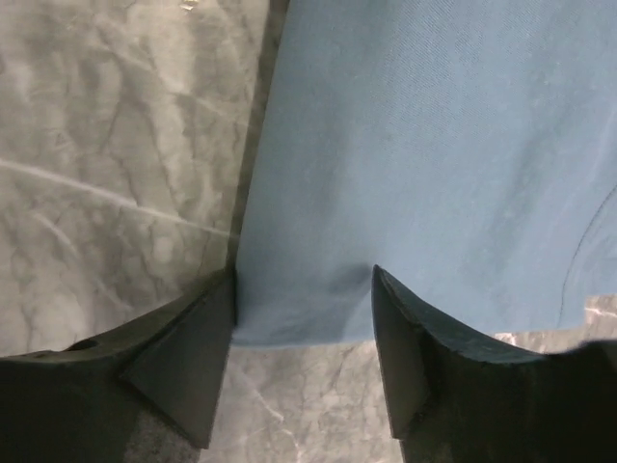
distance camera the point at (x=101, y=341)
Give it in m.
The depth is 0.077 meters.
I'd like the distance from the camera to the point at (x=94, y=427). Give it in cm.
Approximately 6.0 centimeters.
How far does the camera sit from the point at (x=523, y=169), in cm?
18.1 centimeters.
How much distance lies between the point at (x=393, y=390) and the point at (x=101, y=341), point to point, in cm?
Approximately 7.4 centimeters.
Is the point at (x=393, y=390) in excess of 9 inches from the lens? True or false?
False.
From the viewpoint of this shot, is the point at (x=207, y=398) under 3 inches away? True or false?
False.
